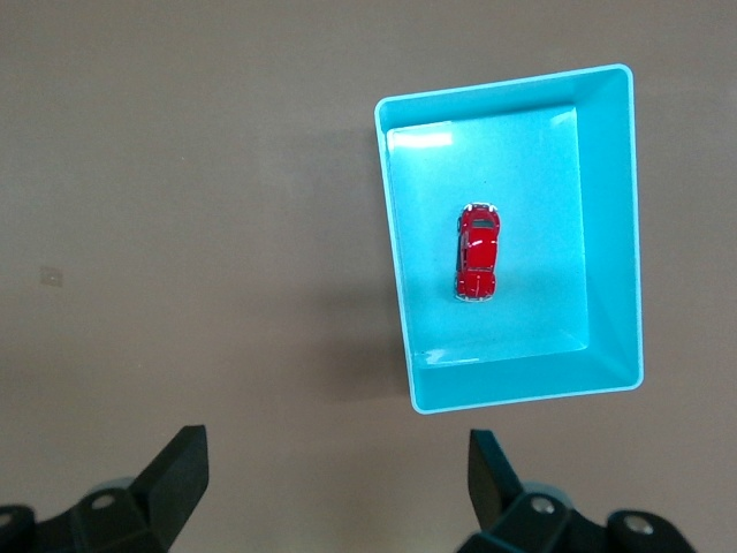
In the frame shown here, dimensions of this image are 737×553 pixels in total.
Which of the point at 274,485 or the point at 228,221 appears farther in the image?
the point at 274,485

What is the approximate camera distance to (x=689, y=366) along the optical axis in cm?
54.9

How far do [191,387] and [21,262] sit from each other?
0.869ft

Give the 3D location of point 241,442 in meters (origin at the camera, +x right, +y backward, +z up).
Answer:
(-0.171, -0.584, -0.217)

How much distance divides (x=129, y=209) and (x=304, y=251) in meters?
0.22

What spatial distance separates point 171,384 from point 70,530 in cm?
52.0

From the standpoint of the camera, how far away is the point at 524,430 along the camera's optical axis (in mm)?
569

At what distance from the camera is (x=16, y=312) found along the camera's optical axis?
1.859 ft

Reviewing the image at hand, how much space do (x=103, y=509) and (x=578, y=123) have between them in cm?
55.1

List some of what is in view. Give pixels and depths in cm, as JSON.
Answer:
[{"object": "toy", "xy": [477, 250], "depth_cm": 50.0}, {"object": "box", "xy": [610, 229], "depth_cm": 46.9}]

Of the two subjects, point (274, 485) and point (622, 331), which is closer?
point (622, 331)

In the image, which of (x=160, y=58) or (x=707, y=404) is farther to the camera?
(x=707, y=404)

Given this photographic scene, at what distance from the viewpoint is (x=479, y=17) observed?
1.627 feet

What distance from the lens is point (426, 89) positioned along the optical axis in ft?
1.67

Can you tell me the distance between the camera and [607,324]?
0.50 metres

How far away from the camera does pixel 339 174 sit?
1.730ft

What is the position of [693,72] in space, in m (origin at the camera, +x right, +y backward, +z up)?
(0.363, -0.497, 0.232)

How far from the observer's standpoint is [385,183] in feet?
1.42
